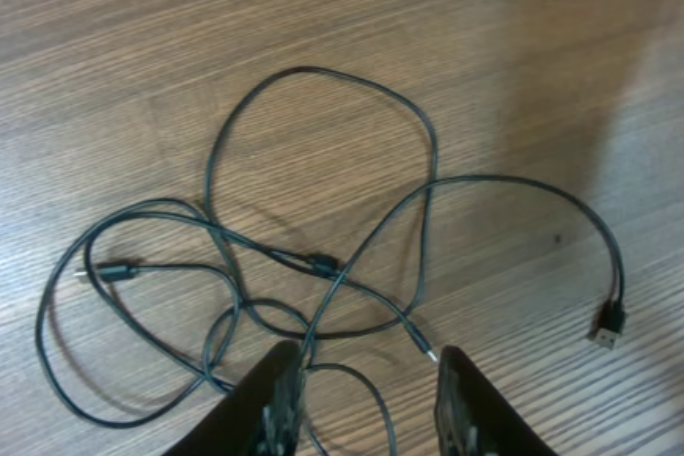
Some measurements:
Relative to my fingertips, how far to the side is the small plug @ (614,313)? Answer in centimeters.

Roughly 17.2 cm right.

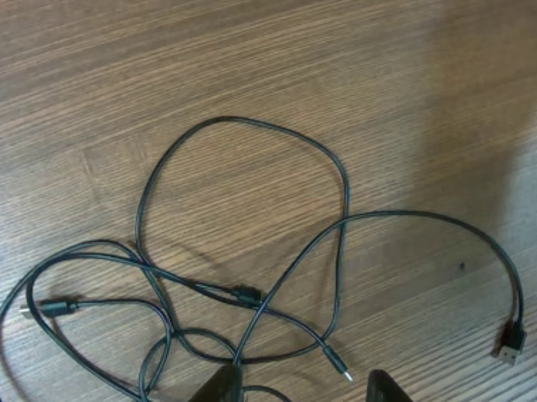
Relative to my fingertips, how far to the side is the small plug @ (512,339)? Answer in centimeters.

Roughly 16.1 cm right.

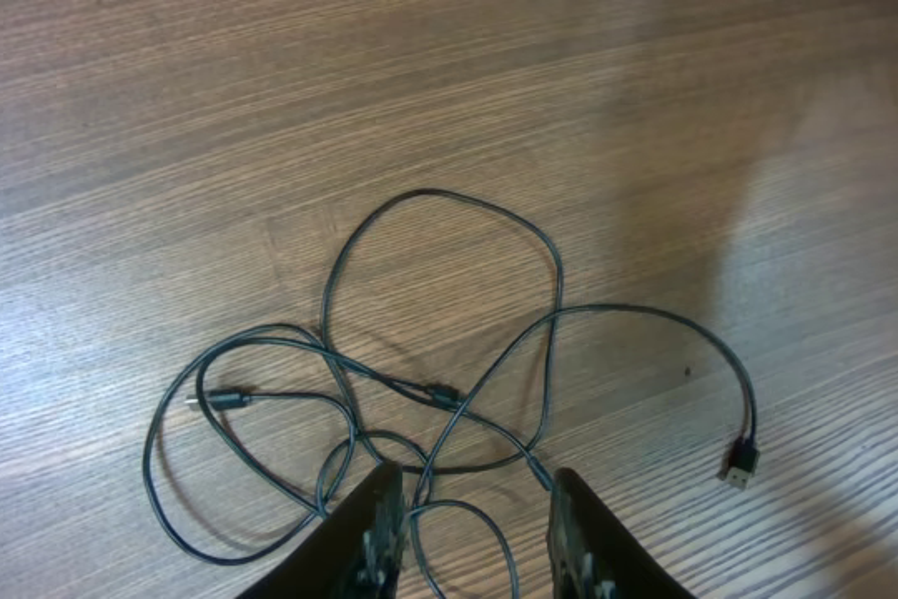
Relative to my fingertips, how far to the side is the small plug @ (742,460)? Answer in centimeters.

Roughly 17.7 cm right.

